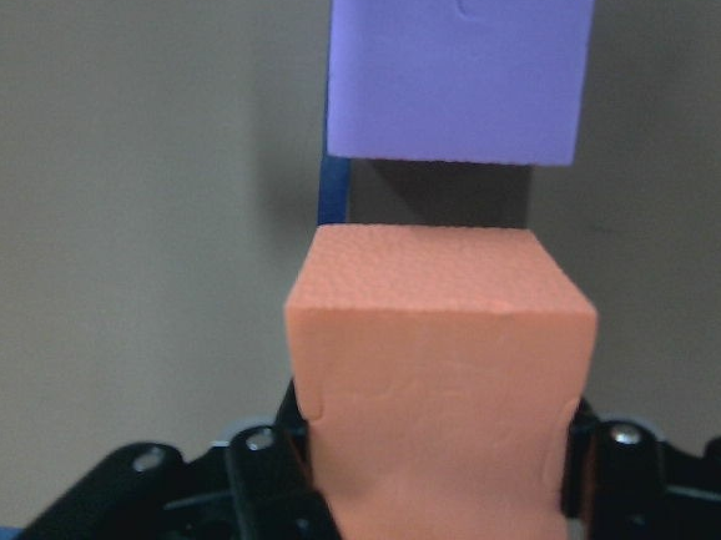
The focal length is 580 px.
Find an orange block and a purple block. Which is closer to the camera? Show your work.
Orange block: pixel (440, 341), depth ≈ 10.7 cm
Purple block: pixel (459, 38), depth ≈ 13.1 cm
Compare the depths: 10.7 < 13.1
Answer: orange block
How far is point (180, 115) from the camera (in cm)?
19.8
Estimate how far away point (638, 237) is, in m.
0.204
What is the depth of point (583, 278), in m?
0.207
